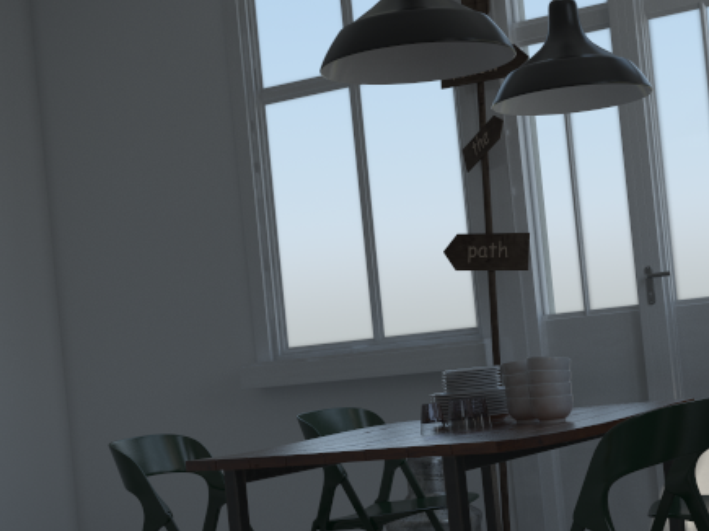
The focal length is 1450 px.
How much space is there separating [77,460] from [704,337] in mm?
3894

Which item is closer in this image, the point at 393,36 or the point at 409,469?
the point at 393,36

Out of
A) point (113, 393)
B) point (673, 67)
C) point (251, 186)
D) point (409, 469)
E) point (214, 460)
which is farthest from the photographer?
point (113, 393)

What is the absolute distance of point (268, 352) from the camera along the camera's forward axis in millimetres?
7723

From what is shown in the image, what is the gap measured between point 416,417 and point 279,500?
38.7 inches

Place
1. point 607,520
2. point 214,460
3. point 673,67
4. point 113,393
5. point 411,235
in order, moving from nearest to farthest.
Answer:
point 607,520 → point 214,460 → point 673,67 → point 411,235 → point 113,393

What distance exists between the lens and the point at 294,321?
772 centimetres

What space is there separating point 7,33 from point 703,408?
5.92 meters

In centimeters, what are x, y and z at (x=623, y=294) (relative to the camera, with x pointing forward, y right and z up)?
(665, 125, -13)

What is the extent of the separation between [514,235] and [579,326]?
1.76 ft

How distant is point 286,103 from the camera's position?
7749 millimetres

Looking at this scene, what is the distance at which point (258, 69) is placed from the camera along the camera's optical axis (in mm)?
7844

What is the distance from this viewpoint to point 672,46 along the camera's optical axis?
6525mm

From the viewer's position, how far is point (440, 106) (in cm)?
721

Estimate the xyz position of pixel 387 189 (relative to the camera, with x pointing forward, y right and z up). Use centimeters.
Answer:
(739, 17, 39)

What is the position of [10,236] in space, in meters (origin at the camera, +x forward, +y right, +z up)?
(8.37, -1.93, 0.16)

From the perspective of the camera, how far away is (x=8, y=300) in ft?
27.2

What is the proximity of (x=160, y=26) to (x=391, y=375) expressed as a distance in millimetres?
2475

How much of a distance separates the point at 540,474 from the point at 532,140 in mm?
1602

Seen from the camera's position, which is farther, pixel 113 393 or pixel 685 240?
pixel 113 393

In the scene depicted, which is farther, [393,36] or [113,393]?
[113,393]

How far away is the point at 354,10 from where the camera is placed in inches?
295

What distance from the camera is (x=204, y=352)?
26.2ft
